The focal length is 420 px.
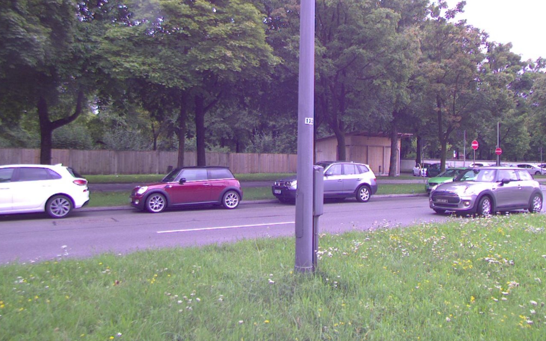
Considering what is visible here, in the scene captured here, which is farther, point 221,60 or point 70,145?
point 70,145

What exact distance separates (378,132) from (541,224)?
30.0 meters

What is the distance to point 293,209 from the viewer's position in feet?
13.5

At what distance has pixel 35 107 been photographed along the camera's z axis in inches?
832

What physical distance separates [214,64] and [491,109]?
17128 millimetres

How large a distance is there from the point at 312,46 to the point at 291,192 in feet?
4.50

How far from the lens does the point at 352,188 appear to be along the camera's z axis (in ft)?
55.6

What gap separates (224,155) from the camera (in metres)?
37.2

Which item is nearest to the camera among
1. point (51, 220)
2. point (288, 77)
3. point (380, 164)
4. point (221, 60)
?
point (51, 220)

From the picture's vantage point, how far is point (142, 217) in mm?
10984

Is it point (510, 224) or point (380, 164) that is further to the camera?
point (380, 164)

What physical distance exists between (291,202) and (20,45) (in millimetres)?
10711

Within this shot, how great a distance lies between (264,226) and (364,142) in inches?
1149

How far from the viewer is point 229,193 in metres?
14.3

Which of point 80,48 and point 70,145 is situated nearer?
point 80,48

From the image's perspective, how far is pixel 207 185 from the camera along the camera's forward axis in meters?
14.0

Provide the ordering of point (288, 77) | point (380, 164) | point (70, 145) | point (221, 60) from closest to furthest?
point (221, 60)
point (288, 77)
point (70, 145)
point (380, 164)

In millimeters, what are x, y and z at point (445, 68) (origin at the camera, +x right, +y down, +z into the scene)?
(10288, -5874, 24244)

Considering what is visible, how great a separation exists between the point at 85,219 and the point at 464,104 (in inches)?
830

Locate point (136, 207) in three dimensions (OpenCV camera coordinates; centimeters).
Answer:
(-439, 113, 1386)

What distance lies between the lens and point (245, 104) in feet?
91.9

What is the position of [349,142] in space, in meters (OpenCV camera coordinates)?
(6.71, -2.38, 36.15)

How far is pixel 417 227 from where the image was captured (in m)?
7.09
